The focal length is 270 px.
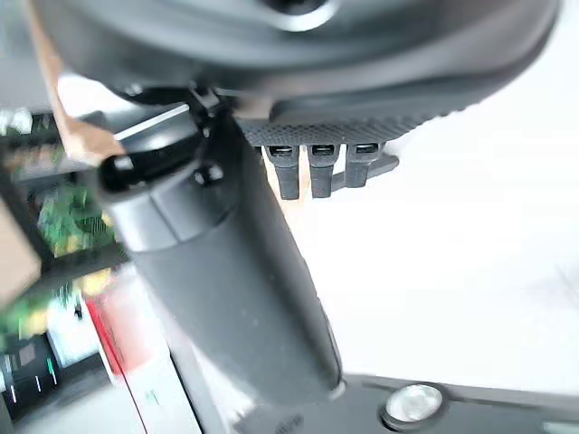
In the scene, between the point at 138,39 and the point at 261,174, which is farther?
the point at 261,174

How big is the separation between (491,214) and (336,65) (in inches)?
25.89

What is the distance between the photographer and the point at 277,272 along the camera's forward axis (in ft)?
0.232

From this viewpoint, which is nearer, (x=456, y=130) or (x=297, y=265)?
(x=297, y=265)

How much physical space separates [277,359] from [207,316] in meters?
0.028

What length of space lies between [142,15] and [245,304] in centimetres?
5.9

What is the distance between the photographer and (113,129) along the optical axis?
54 millimetres

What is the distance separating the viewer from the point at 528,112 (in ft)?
1.551

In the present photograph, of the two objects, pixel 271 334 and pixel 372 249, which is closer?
pixel 271 334

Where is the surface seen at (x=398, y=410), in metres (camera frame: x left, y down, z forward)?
(-0.323, 0.541, 0.798)

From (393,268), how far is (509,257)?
0.907 feet

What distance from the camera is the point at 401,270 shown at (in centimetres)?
77.2

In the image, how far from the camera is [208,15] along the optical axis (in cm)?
4.2

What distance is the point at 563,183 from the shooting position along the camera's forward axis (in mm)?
469

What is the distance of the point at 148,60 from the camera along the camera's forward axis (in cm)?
4.7

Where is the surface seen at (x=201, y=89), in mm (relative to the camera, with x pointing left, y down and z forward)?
(17, -27, 54)

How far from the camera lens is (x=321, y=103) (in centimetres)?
6.4

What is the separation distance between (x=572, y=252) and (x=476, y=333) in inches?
11.24

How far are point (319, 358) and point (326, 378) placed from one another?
11 millimetres

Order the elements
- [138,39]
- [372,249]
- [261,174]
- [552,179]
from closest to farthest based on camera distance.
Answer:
[138,39] → [261,174] → [552,179] → [372,249]

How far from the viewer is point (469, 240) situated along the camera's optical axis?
0.613m

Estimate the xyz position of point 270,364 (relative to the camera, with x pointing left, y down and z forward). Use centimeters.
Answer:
(0.5, 4.1, 8.1)

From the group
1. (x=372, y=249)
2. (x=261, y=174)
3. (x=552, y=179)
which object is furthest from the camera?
(x=372, y=249)
